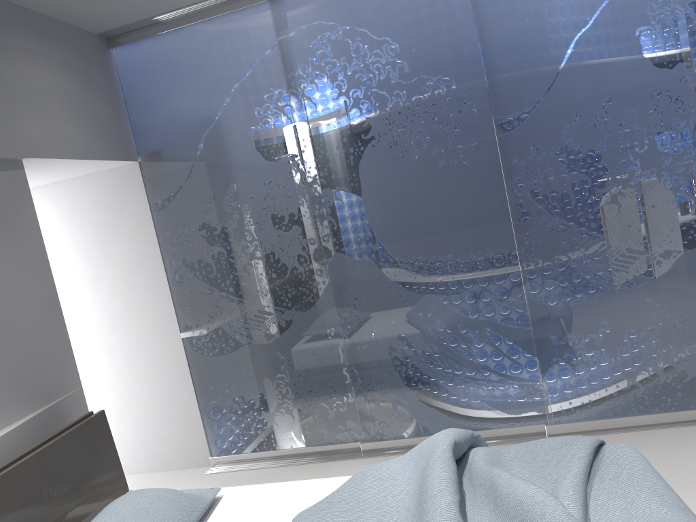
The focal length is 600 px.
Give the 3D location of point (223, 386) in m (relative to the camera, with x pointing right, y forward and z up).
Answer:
(-0.78, 3.78, -0.79)

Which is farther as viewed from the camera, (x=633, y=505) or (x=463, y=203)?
(x=463, y=203)

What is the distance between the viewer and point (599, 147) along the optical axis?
3048 millimetres

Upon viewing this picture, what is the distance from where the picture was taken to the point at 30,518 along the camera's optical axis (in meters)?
2.19

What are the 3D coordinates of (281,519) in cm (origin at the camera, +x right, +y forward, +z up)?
(-24, 220, -94)

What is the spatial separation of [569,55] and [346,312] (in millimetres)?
1805

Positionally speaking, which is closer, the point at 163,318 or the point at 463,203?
the point at 463,203

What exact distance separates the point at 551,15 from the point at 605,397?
6.57ft

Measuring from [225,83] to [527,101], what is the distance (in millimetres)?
1691

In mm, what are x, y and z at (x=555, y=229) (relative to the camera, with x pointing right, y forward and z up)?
(1087, 3154, 165)

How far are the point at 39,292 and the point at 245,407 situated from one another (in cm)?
150

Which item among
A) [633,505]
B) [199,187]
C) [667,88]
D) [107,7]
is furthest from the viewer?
[199,187]

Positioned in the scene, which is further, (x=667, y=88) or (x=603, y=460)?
(x=667, y=88)

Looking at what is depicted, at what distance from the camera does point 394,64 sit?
127 inches

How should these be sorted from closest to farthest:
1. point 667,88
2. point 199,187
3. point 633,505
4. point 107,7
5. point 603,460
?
point 633,505 < point 603,460 < point 667,88 < point 107,7 < point 199,187

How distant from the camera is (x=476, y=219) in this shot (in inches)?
128

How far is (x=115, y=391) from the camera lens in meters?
3.99

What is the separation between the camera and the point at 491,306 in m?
3.31

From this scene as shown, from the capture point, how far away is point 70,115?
3137 mm

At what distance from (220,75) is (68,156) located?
3.17 ft

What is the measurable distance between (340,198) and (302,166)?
11.4 inches

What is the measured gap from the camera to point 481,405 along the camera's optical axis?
3407 mm

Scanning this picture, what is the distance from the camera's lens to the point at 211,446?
3865mm
